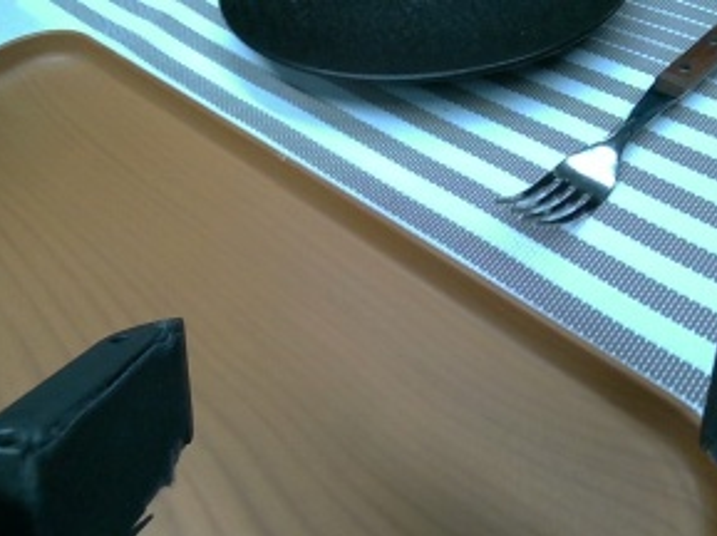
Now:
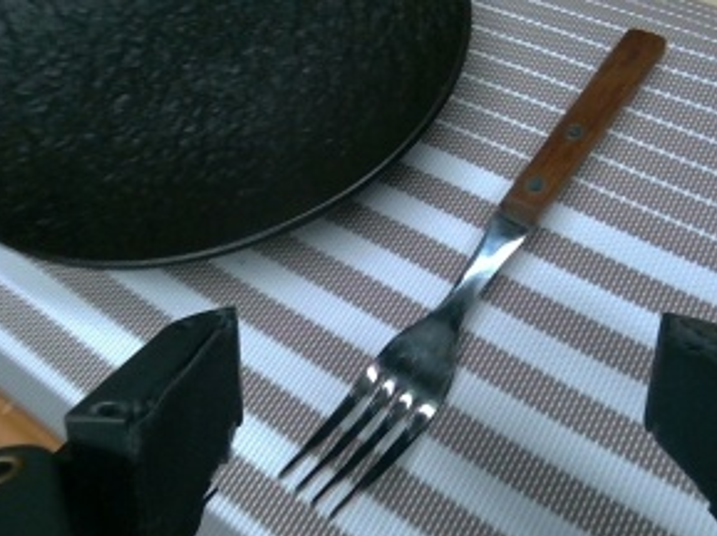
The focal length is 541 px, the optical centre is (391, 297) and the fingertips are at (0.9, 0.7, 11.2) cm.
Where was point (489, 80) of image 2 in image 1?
[641, 18]
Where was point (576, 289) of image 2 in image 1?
[713, 144]
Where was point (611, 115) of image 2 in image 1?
out of view
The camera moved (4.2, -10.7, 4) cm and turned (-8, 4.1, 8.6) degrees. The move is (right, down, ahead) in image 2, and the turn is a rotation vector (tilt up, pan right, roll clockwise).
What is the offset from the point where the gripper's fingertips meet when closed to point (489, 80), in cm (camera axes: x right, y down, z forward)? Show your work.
Same point in image 1: (641, 18)
Lens distortion: small
With the camera's turn undone = (641, 18) rotated by (8, -4.1, -8.6) degrees = (563, -111)
Parallax in y = -111 − 80 = -191 px
Pixels from centre = -111 − 297 = -408 px
Depth = (focal length × move down − pixels from centre × move ahead) ÷ parallax = (541 × (-10.7) − (-408) × 4) ÷ (-191) = (-5788.7 − (-1632)) ÷ (-191) = -4156.7 ÷ (-191) = 21.8 cm
Right of the camera = (x − centre x) × depth ÷ focal length = (489 − 391) × 21.8 ÷ 541 = 3.9 cm
Down from the camera = (y − centre y) × depth ÷ focal length = (80 − 297) × 21.8 ÷ 541 = -8.7 cm
From the fingertips = (right, down, depth) − fingertips = (3.9, -8.7, 21.8) − (0.9, 0.7, 11.2) = (3.0, -9.4, 10.6) cm
Between the fingers? no
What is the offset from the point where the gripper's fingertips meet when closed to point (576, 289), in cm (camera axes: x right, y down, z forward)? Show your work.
Same point in image 1: (713, 144)
Lens distortion: small
With the camera's turn undone = (713, 144) rotated by (8, -4.1, -8.6) degrees = (647, 21)
Parallax in y = 21 − 289 = -268 px
Pixels from centre = 21 − 297 = -276 px
Depth = (focal length × move down − pixels from centre × move ahead) ÷ parallax = (541 × (-10.7) − (-276) × 4) ÷ (-268) = (-5788.7 − (-1104)) ÷ (-268) = -4684.7 ÷ (-268) = 17.5 cm
Right of the camera = (x − centre x) × depth ÷ focal length = (576 − 391) × 17.5 ÷ 541 = 6.0 cm
Down from the camera = (y − centre y) × depth ÷ focal length = (289 − 297) × 17.5 ÷ 541 = -0.3 cm
From the fingertips = (right, down, depth) − fingertips = (6.0, -0.3, 17.5) − (0.9, 0.7, 11.2) = (5.1, -1.0, 6.3) cm
Between the fingers? no
